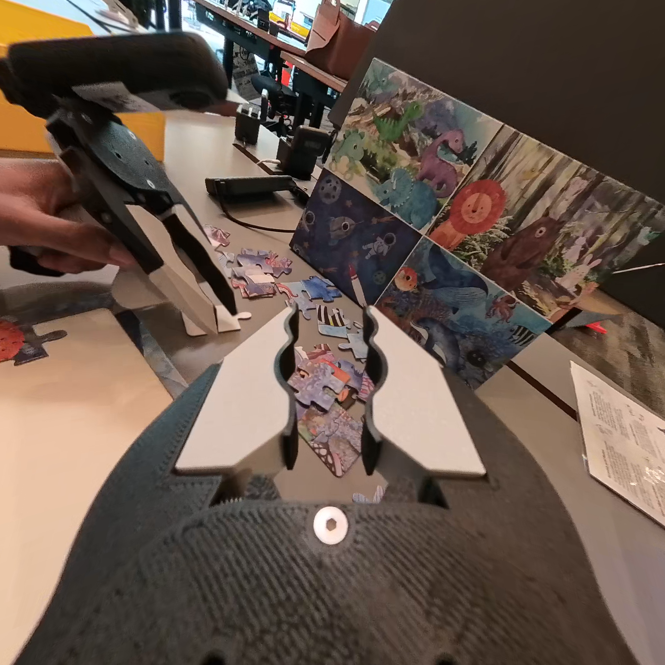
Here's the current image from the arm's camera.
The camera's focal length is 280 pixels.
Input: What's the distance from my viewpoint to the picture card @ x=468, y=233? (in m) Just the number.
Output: 0.280
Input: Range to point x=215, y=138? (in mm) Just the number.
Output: 570
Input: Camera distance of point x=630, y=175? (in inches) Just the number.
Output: 9.5
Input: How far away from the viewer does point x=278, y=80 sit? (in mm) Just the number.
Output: 2433
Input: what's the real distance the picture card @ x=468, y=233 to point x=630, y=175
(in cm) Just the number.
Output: 13.3
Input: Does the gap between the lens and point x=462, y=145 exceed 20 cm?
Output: yes
